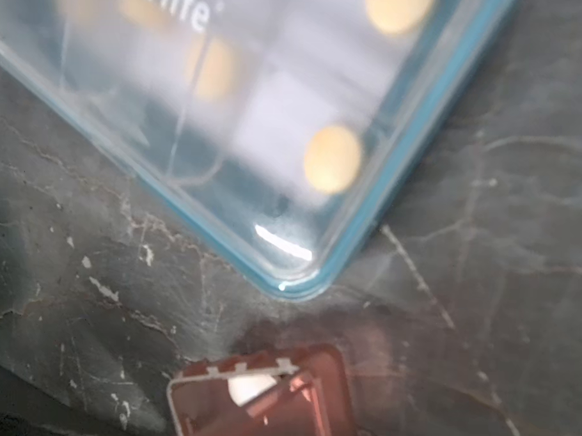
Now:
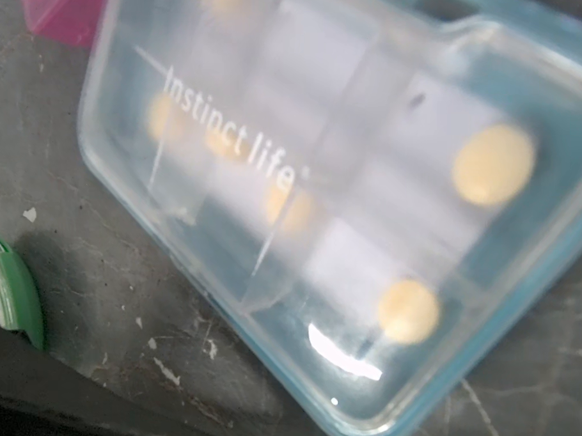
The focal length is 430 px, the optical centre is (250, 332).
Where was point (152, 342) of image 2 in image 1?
[86, 261]
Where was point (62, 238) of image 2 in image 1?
out of view
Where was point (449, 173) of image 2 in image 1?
[362, 4]
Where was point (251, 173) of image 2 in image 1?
[170, 46]
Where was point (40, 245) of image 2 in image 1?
out of view
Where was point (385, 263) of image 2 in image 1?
[309, 116]
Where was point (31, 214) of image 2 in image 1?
out of view
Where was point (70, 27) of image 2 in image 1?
out of view
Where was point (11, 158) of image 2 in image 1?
out of view
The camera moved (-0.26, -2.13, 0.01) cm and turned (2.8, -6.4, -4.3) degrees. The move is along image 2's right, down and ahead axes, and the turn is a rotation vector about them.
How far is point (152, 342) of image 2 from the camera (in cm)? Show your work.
In image 1: (86, 261)
Lens distortion: small
With the camera's turn undone = (86, 261) rotated by (-2.8, 6.4, 4.3) degrees = (145, 275)
Disparity in y = 275 − 342 = -67 px
Pixels from centre = 275 − 332 = -57 px
Depth = (focal length × move down − pixels from centre × move ahead) ÷ disparity = (430 × (-2.13) − (-57) × 0.01) ÷ (-67) = (-915.9 − (-0.57)) ÷ (-67) = -915.33 ÷ (-67) = 13.7 cm
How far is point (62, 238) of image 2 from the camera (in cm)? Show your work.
In image 1: out of view, so can't triangulate
Estimated depth ≈ 17.1 cm
